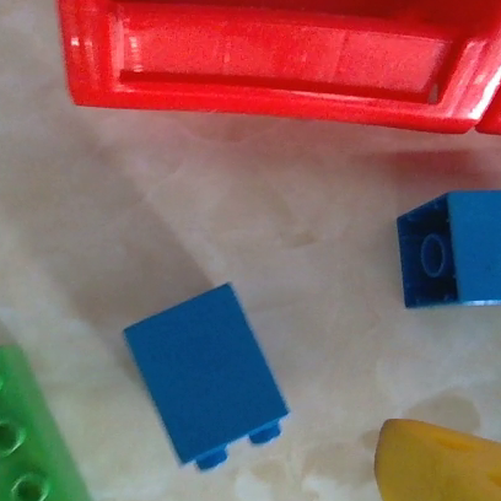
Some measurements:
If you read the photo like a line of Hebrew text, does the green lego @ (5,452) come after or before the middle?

after

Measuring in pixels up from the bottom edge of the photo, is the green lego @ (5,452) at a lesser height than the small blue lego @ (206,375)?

yes

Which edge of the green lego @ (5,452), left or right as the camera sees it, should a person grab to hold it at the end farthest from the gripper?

left

